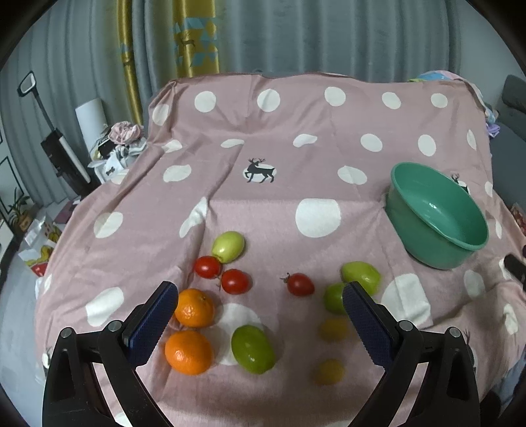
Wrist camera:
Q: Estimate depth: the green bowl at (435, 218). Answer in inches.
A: 11.2 in
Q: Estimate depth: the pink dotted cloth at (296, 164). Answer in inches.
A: 16.9 in
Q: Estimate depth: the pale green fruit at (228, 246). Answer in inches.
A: 9.6 in
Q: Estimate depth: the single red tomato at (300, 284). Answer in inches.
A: 8.2 in
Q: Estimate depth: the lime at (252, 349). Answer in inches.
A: 5.9 in
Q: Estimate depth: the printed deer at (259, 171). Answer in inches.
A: 16.3 in
